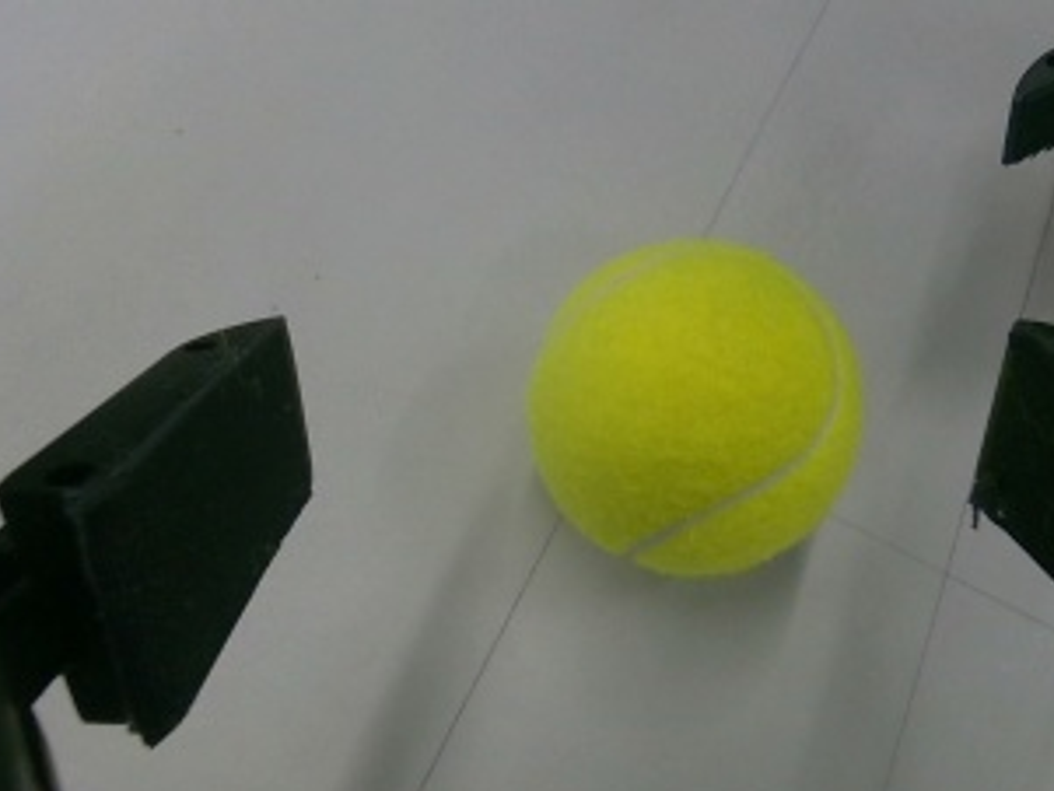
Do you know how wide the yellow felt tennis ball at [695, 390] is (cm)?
6.1 cm
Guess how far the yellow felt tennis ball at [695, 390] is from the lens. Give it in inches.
5.0 in
